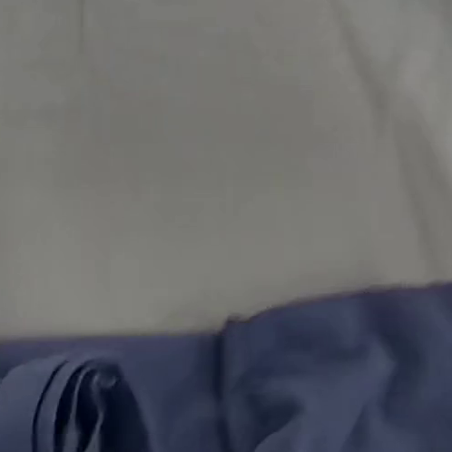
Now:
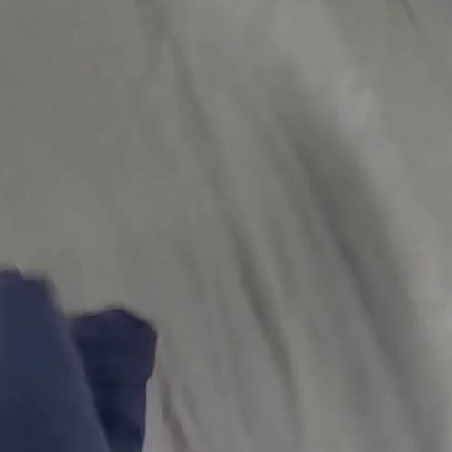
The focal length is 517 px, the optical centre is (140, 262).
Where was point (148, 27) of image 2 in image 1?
[374, 103]
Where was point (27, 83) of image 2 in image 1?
[303, 141]
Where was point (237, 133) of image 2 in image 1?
[441, 213]
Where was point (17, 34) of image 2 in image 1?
[288, 92]
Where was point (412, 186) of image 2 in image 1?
out of view
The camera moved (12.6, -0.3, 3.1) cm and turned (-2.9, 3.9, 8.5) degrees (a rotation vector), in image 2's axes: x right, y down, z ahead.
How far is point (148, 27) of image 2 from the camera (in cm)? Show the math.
In image 1: (374, 103)
Lens distortion: too large to triangulate
Depth ≈ 32.5 cm
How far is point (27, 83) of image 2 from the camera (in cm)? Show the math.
In image 1: (303, 141)
Lens distortion: too large to triangulate
Depth ≈ 26.5 cm
